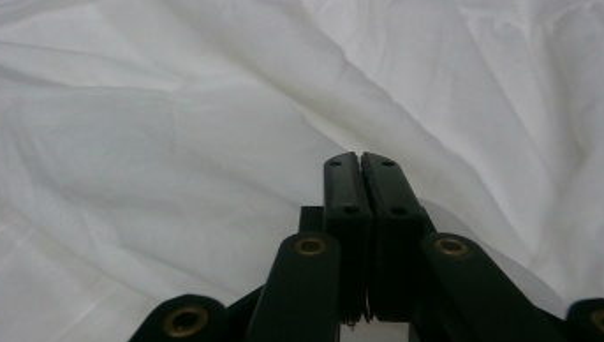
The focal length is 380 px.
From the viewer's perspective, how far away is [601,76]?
211 mm

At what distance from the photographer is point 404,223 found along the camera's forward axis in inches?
3.02

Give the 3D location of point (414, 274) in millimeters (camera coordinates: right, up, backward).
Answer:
(23, -21, -77)

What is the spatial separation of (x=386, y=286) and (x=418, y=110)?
0.15 m

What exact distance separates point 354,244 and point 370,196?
0.02m

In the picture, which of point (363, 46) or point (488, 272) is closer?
point (488, 272)

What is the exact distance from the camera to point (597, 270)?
154mm

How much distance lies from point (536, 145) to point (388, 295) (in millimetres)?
158

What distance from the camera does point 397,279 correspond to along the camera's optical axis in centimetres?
8.0

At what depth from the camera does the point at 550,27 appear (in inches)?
9.38

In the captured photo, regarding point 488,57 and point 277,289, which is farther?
point 488,57

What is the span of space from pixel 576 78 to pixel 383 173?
188mm

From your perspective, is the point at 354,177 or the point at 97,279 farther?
the point at 97,279

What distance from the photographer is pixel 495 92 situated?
211 mm

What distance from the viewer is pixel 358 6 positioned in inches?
10.35

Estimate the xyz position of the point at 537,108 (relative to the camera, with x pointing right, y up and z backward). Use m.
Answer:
(0.131, 0.035, -0.205)

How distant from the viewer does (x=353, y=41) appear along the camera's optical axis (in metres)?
0.25
